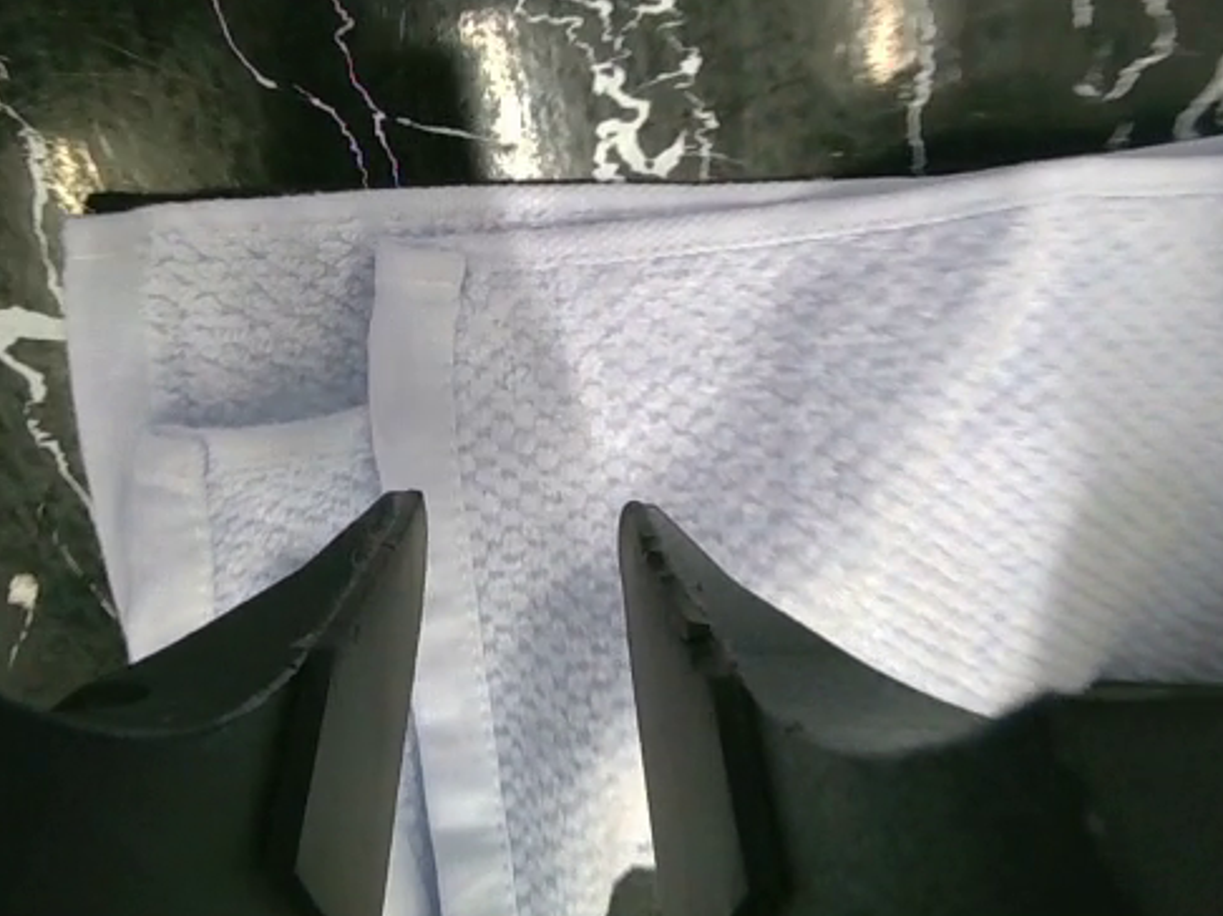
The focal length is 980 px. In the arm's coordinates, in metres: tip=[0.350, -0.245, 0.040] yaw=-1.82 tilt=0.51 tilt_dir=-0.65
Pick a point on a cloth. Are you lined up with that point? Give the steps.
Cloth: pixel (997, 421)
Spot straight below the gripper: (500, 472)
Error right in the image: about 0.090 m
Error up in the image: about 0.004 m
Image right, in the arm's axes = (cos(yaw), sin(yaw)) = (cos(-1.82), sin(-1.82)) = (-0.247, -0.969)
Image up, in the arm's axes = (-sin(yaw), cos(yaw)) = (0.969, -0.247)
Move = error right * image right + error up * image up = 0.090 * (-0.247, -0.969) + 0.004 * (0.969, -0.247) = (-0.018, -0.088) m
New position = tip + move = (0.350, -0.245) + (-0.018, -0.088) = (0.332, -0.333) m
Length of the move = sqrt((-0.018)^2 + (-0.088)^2) = 0.090 m
Lined up (within 0.02 m)? 0.090 >= 0.02, so no
